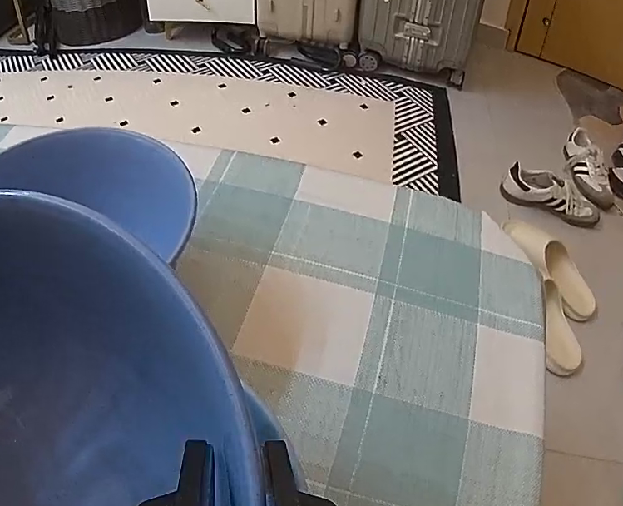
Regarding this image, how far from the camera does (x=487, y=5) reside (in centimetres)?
184.4

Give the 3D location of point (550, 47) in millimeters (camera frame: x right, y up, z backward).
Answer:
(1040, 899, -1894)

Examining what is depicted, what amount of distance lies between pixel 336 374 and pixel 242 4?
1.527 meters

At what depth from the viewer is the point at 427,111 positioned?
1.459 meters

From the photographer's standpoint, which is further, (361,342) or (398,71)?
(398,71)

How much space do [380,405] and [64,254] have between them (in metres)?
0.219

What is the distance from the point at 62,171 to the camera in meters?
0.334

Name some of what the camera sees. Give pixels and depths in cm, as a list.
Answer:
- checked cloth (373,339): 33.9 cm

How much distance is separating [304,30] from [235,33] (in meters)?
0.252

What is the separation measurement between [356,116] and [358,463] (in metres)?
1.232

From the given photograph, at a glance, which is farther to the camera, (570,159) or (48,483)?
(570,159)

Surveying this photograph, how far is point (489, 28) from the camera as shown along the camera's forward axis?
6.222ft

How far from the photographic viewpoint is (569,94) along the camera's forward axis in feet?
5.705

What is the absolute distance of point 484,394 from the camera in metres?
0.319

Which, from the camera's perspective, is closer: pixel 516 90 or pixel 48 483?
pixel 48 483

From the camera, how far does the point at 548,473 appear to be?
765 millimetres

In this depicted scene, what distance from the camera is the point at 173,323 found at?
0.455ft

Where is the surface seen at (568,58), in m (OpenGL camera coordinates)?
(1.130, 0.866, -1.901)
